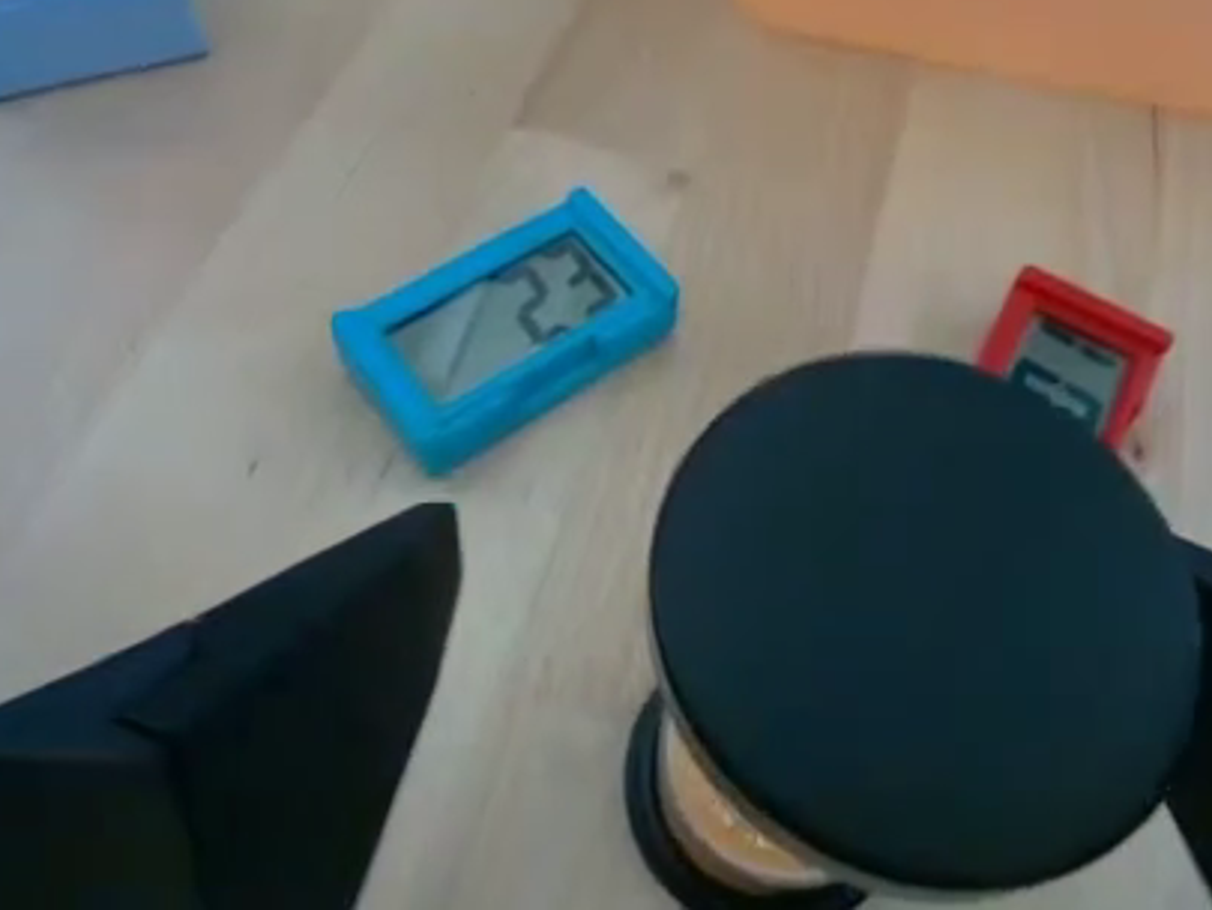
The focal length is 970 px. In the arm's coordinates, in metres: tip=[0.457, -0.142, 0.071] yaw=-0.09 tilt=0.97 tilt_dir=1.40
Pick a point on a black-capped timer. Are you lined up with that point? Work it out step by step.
Black-capped timer: at (923, 618)
Spot straight below the gripper: (765, 549)
Error right in the picture ≈ 0.007 m
Error up in the picture ≈ -0.018 m
Picture right, in the arm's axes = (cos(yaw), sin(yaw)) = (cos(-0.09), sin(-0.09)) = (0.996, -0.090)
Picture up, in the arm's axes = (-sin(yaw), cos(yaw)) = (0.090, 0.996)
Move = error right × picture right + error up × picture up = 0.007 × (0.996, -0.090) + (-0.018) × (0.090, 0.996) = (0.005, -0.019) m
Goal = tip + move = (0.457, -0.142) + (0.005, -0.019) = (0.462, -0.161) m
Distance to move = √(0.005² + (-0.019)²) = 0.01965 m
Lined up (within 0.02 m)? 0.01965 < 0.02, so yes
